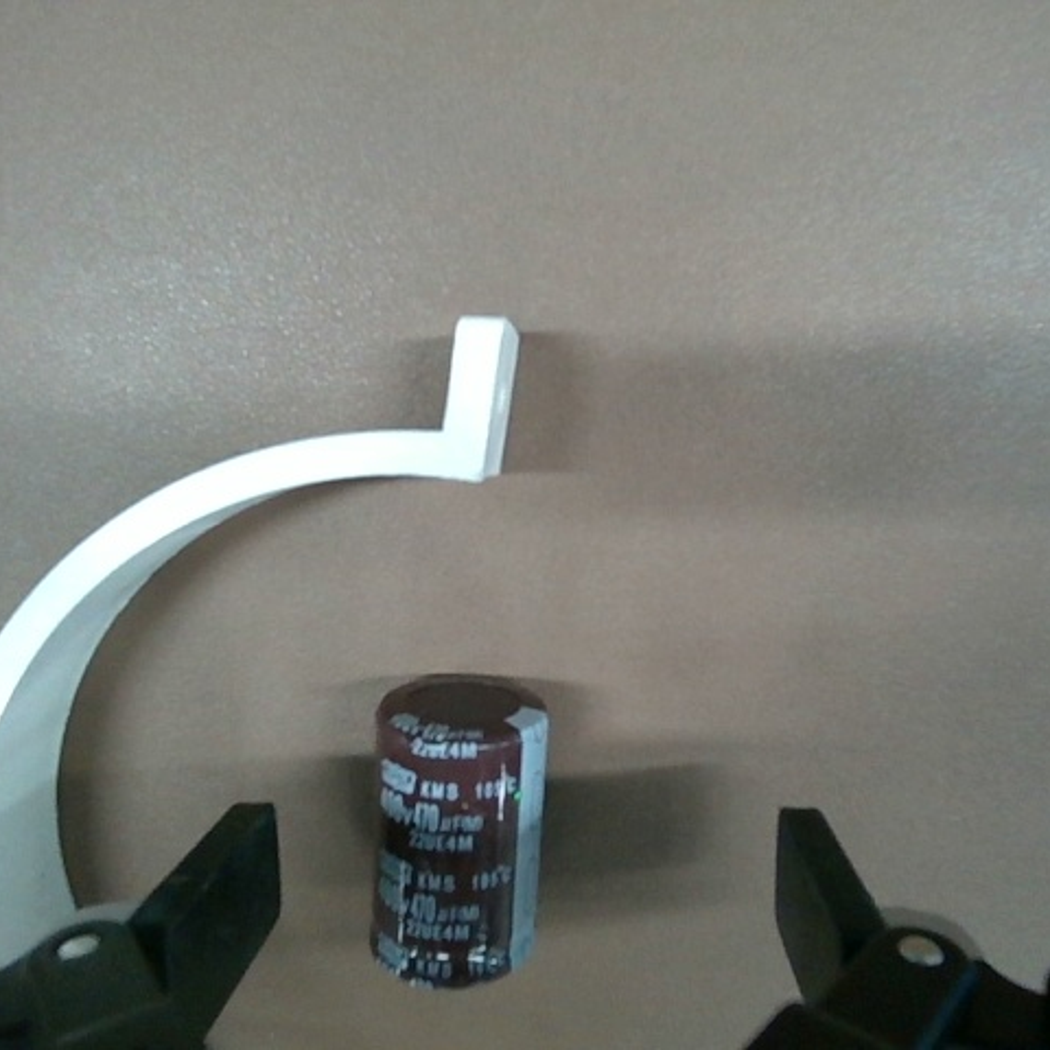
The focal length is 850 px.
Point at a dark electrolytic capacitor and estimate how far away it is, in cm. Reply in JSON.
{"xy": [464, 742], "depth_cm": 13.5}
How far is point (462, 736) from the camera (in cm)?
13.6
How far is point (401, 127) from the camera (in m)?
0.144
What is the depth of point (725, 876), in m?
0.170
